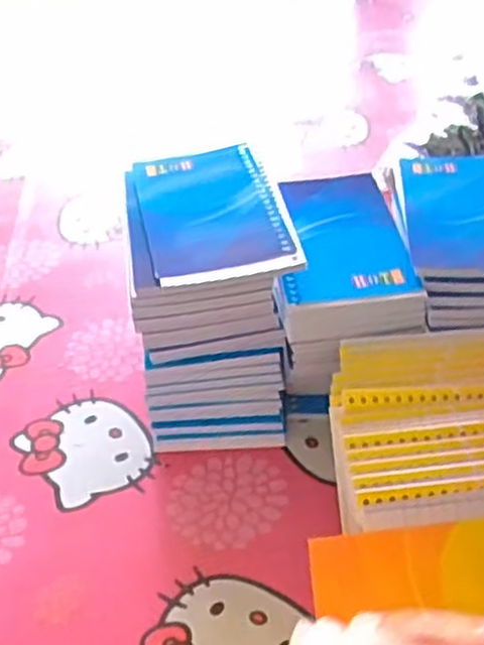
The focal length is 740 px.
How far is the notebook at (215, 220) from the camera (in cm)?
46.3
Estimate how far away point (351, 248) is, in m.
0.472
